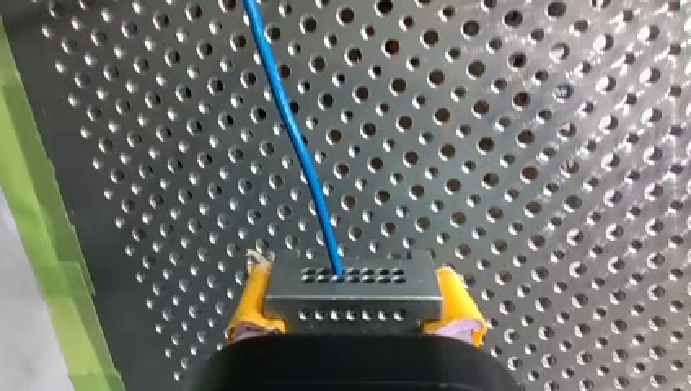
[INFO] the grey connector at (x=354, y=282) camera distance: 12 centimeters
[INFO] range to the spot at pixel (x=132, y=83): 29 centimeters
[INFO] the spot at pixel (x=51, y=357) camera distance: 37 centimeters
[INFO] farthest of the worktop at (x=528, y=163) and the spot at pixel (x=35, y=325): the spot at pixel (x=35, y=325)
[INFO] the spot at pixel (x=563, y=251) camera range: 28 centimeters
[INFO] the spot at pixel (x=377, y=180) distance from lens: 28 centimeters
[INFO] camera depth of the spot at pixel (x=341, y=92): 27 centimeters
